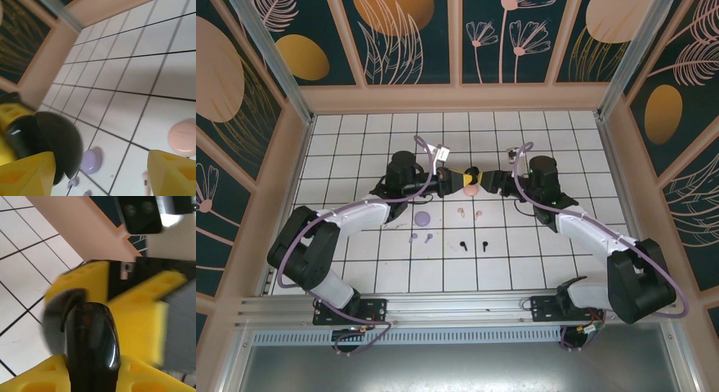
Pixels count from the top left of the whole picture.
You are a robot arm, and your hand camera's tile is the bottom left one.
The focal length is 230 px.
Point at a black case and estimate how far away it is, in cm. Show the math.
Location: (91, 348)
Edge pixels: (65, 363), (119, 358)
Size in the image = √((119 − 65)² + (363 − 358)²) = 54 px
Physical size ≈ 1.9 cm
Depth = focal length × physical size / size in the image = 230 × 1.9 / 54 = 8.1 cm
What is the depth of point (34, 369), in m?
0.079
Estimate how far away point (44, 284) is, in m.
0.450
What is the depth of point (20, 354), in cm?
31.7
